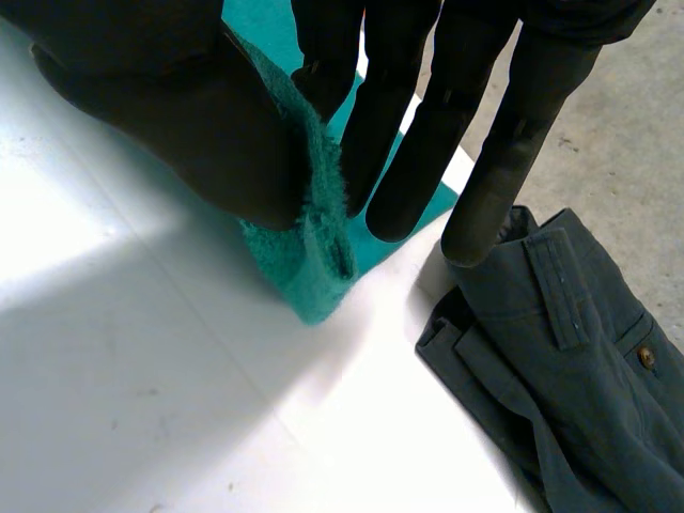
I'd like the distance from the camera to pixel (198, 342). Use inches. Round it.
approx. 6 in
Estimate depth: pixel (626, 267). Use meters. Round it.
approx. 0.57 m
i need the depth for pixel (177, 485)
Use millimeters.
approx. 126 mm
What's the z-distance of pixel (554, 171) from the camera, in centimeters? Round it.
approx. 58 cm
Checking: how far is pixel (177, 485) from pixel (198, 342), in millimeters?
approx. 48 mm
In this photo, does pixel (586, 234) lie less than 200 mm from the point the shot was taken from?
no
